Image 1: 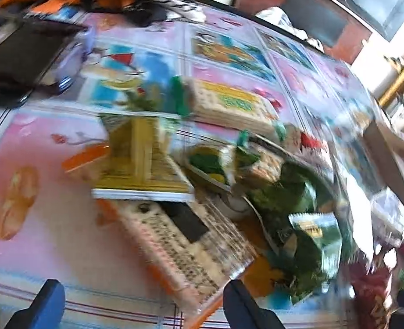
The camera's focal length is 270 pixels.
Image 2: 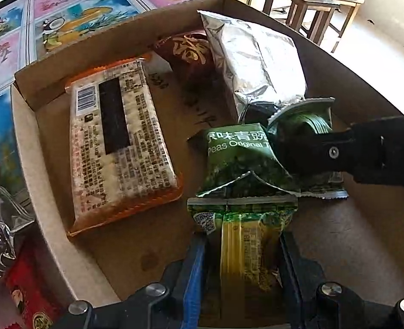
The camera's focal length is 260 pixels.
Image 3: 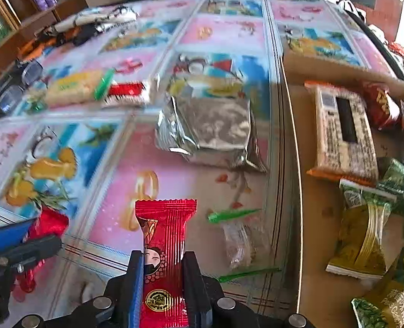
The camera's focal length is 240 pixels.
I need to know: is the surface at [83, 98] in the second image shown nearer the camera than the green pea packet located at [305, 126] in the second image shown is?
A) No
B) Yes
A) No
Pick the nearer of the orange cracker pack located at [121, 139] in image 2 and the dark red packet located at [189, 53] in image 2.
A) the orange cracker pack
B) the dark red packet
A) the orange cracker pack
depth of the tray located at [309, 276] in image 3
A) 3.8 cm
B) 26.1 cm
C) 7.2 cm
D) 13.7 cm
D) 13.7 cm
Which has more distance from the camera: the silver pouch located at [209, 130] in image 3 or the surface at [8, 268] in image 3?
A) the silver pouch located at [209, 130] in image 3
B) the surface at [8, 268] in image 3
A) the silver pouch located at [209, 130] in image 3
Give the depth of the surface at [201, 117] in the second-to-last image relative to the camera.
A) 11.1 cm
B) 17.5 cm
B) 17.5 cm
